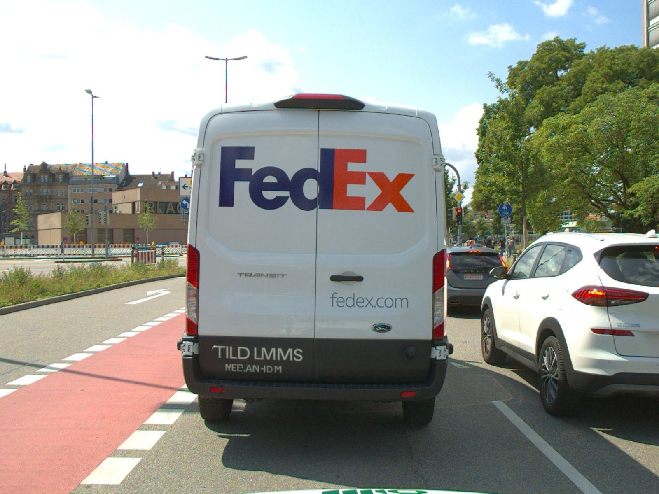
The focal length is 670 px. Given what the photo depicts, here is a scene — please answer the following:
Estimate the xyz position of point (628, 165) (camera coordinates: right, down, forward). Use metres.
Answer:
(15.74, -4.10, 34.76)

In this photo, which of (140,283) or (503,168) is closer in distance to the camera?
(503,168)

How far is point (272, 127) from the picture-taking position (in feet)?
16.0

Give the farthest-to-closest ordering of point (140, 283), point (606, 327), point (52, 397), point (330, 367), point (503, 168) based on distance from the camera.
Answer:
1. point (140, 283)
2. point (503, 168)
3. point (52, 397)
4. point (606, 327)
5. point (330, 367)

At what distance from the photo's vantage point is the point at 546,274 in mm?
7129

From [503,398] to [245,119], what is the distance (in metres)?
3.92

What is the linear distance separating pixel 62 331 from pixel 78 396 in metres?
5.04

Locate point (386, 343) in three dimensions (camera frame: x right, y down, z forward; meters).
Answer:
(0.40, 0.64, 4.66)

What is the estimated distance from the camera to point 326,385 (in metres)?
4.66

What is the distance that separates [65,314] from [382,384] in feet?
34.5

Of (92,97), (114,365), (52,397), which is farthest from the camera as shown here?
(92,97)

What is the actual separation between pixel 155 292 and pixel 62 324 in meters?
7.19

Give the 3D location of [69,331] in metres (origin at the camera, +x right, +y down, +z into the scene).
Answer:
(-4.33, 1.34, 11.17)

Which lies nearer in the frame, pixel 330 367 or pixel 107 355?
pixel 330 367

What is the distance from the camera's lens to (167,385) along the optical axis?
711cm

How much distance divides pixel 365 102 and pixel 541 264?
3274 mm

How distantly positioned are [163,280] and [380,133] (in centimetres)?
2098

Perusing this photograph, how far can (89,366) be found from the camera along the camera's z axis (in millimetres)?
8153

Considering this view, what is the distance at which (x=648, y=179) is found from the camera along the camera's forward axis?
90.5ft

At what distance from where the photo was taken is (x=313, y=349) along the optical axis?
15.4 feet

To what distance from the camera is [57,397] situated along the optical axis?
256 inches

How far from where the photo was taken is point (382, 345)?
4.68 m

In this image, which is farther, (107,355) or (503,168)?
(503,168)
